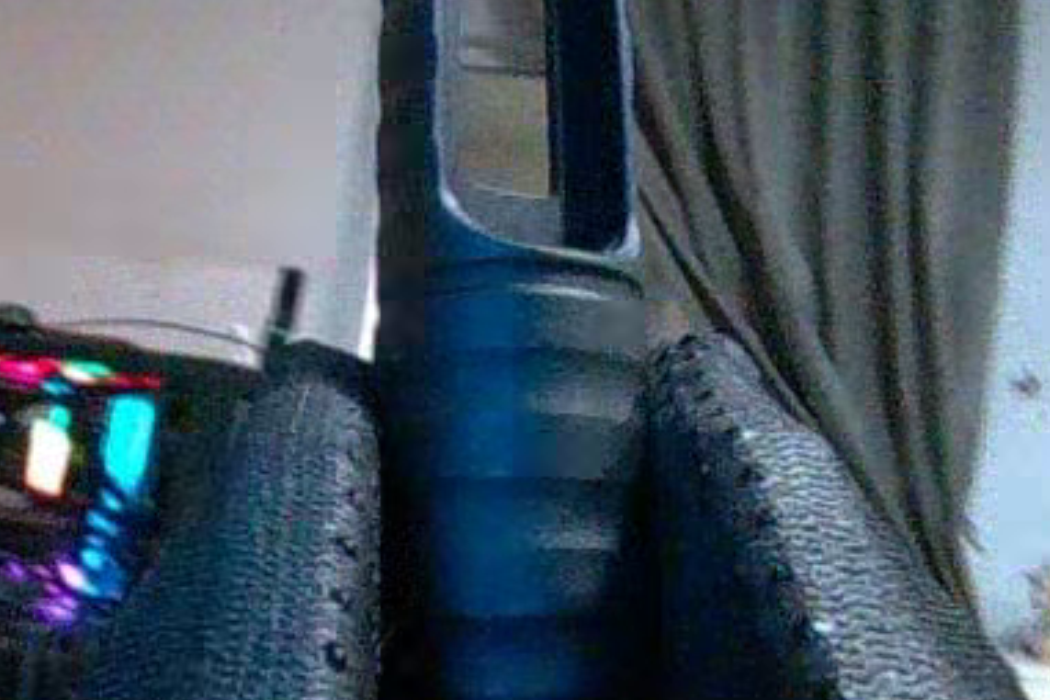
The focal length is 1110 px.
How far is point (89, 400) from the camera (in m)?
1.15
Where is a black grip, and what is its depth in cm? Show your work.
Pixel: (519, 693)
Opposite edges: (381, 318), (640, 315)
Size in the image = √((640 − 381)² + (318 − 315)²) = 259 px
Actual size ≈ 2.0 cm
Distance = focal length × actual size ÷ size in the image = 1110 × 2.0 ÷ 259 = 8.6 cm
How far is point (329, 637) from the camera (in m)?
0.06
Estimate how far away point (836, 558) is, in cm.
6.5
